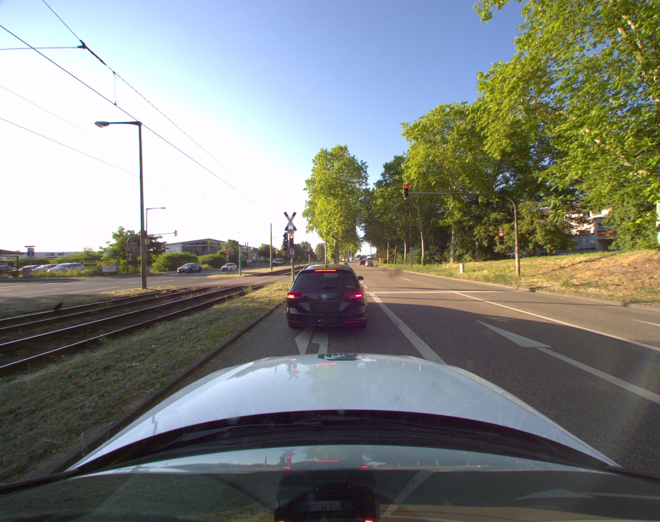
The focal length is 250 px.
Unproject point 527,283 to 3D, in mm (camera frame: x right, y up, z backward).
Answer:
(9718, -1172, -12457)

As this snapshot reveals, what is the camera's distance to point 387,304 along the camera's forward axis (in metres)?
8.52

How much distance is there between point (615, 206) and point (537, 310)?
57.0ft

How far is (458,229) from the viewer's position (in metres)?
31.7

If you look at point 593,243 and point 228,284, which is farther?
point 593,243

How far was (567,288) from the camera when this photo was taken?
10.5 metres

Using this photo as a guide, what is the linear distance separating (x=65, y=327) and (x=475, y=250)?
149 feet

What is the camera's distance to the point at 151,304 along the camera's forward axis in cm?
1009

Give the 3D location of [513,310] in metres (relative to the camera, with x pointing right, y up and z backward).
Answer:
(5.30, -1.48, -7.30)

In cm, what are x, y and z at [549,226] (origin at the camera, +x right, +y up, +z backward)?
(2222, 333, -2549)

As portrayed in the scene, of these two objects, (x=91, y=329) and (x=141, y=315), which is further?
(x=141, y=315)

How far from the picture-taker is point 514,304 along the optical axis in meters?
8.09

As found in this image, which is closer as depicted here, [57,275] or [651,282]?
[651,282]

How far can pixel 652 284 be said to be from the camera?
30.8ft

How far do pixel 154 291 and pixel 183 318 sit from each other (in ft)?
32.6

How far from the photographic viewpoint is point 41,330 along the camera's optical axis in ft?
20.6

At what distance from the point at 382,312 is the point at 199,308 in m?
6.24

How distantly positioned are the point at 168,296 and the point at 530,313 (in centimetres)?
1439

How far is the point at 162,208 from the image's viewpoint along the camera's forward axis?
37915mm

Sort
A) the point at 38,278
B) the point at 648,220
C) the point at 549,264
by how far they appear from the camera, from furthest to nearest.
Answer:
the point at 38,278 → the point at 549,264 → the point at 648,220

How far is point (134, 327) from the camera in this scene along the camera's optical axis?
19.4 ft

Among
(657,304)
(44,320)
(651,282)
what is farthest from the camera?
(651,282)

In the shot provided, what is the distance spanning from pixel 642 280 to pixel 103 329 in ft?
61.4
